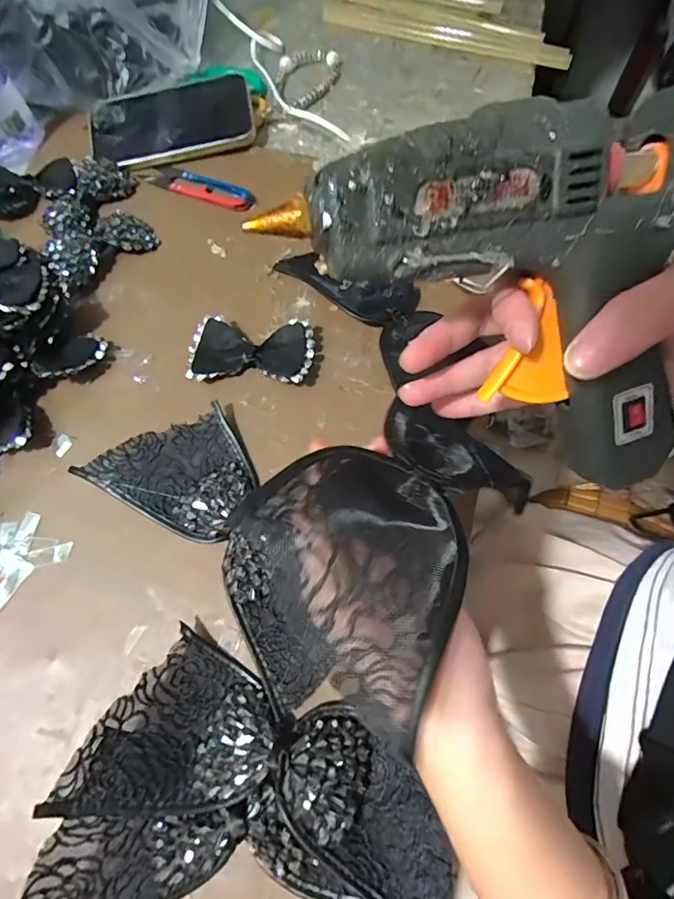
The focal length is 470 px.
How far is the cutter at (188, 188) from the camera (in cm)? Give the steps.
Edges: (142, 170), (255, 204)
True size across the view ≈ 11.0 cm
Size in the image = sqrt((255 - 142)^2 + (204 - 170)^2) = 118 px
Depth = focal length * true size / size in the image = 470 * 11.0 / 118 = 43.8 cm
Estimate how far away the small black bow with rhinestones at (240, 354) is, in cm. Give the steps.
Edges: (189, 347), (317, 352)
True size across the view ≈ 9.9 cm
Size in the image = sqrt((317 - 189)^2 + (352 - 347)^2) = 128 px
Depth = focal length * true size / size in the image = 470 * 9.9 / 128 = 36.4 cm
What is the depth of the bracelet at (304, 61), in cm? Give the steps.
Edges: (275, 80), (339, 79)
True size across the view ≈ 6.7 cm
Size in the image = sqrt((339 - 275)^2 + (80 - 79)^2) = 64 px
Depth = focal length * true size / size in the image = 470 * 6.7 / 64 = 49.2 cm
